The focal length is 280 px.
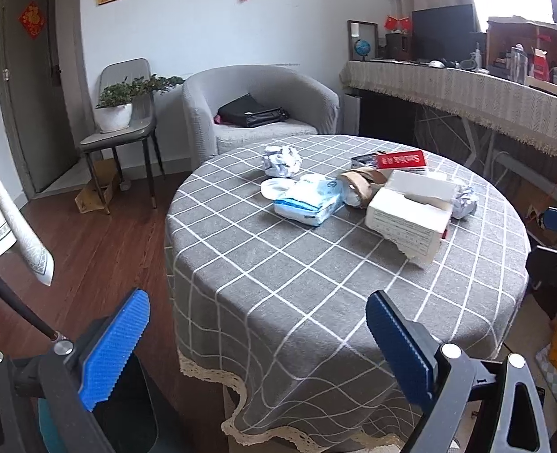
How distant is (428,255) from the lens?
0.213 metres

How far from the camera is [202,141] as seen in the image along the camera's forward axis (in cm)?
107.3

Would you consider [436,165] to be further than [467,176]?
Yes

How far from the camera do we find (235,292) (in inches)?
7.96

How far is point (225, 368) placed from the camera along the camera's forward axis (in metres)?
0.259

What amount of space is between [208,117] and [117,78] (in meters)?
0.860

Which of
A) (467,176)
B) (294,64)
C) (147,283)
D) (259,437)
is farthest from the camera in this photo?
(294,64)

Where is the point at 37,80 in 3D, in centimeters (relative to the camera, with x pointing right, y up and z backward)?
(-211.3, 128.0, -146.0)

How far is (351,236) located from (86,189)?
1736mm

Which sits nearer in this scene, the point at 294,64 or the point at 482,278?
the point at 482,278

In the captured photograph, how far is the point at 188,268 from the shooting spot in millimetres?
226

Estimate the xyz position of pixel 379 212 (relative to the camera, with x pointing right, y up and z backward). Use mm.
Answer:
(93, 12, -239)

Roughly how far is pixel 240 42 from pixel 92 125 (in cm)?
112.2

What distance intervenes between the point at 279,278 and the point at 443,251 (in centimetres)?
16.1

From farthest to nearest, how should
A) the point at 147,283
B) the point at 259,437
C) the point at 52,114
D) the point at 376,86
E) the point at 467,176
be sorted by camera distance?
the point at 52,114 → the point at 376,86 → the point at 147,283 → the point at 467,176 → the point at 259,437

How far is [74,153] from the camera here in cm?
221.0

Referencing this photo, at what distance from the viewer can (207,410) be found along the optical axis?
0.546 m

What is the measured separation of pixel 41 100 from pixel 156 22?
144.5 centimetres

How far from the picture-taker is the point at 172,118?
1552mm

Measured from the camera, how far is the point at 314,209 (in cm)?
26.9

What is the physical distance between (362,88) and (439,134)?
574 millimetres

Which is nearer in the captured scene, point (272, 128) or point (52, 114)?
point (272, 128)

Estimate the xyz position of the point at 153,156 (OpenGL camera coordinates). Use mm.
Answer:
(-830, 464, -1661)
